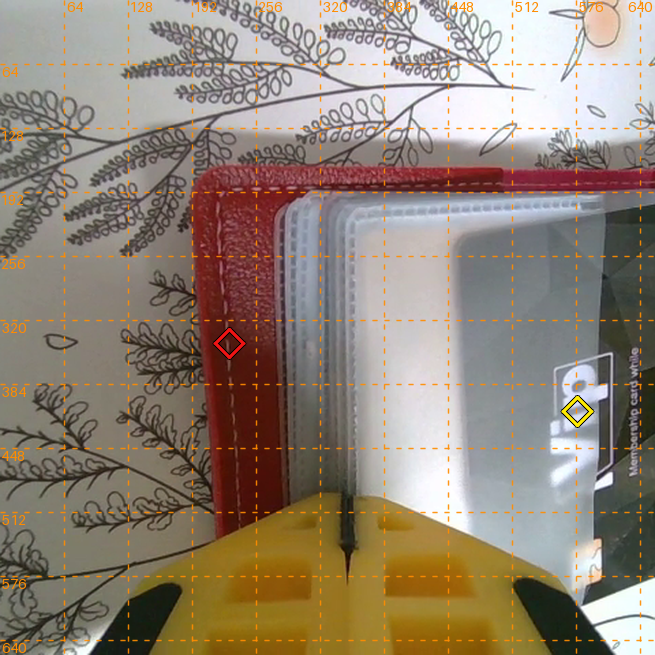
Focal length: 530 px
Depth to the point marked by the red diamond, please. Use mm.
84
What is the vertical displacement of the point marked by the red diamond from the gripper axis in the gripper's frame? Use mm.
33 up
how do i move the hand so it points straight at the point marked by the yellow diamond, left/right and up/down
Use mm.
46 right, then 11 up
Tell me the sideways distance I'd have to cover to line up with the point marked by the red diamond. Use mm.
19 left
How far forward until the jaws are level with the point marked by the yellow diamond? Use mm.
19
